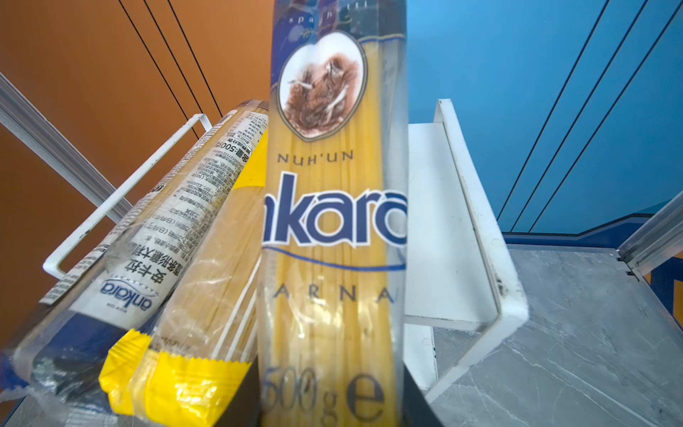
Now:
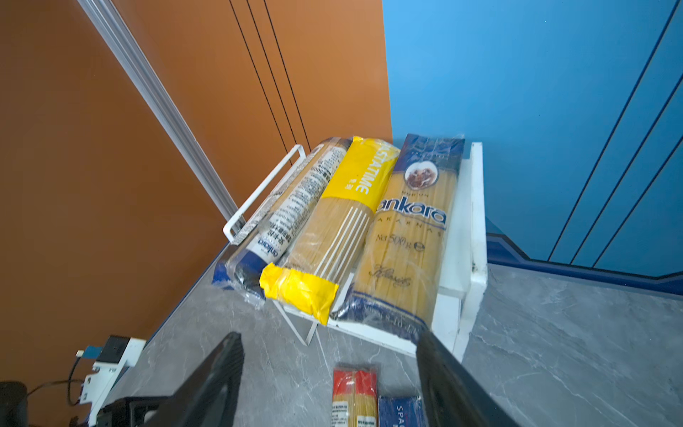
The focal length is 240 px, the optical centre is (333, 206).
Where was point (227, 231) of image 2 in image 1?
[52, 267]
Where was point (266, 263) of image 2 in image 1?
[121, 330]
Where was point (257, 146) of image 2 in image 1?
[147, 124]
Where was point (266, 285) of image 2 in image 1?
[115, 386]
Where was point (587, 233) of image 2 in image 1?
[528, 200]
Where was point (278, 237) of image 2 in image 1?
[149, 271]
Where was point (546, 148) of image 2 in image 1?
[499, 112]
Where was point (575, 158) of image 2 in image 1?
[525, 122]
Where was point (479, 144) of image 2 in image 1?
[447, 101]
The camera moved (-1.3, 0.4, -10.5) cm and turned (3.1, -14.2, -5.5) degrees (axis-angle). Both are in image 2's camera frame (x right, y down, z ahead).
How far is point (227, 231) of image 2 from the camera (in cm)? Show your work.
Match in image 1: (52, 267)
Lens distortion: small
With the camera's turn undone = (52, 267) rotated by (-3.1, 14.2, 5.5) degrees = (157, 247)
Parallax in x = 157 - 227 = -70 px
Pixels from centre = 157 - 333 = -176 px
Depth = (focal length * move right - pixels from centre * move ahead) / parallax = (240 * (-1.3) - (-176) * (-10.5)) / (-70) = (-312 - 1848) / (-70) = -2160 / (-70) = 30.9 cm
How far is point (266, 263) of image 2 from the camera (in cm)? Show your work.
Match in image 1: (121, 330)
Lens distortion: small, but non-square pixels can throw off triangulation
Estimated depth: about 25.5 cm
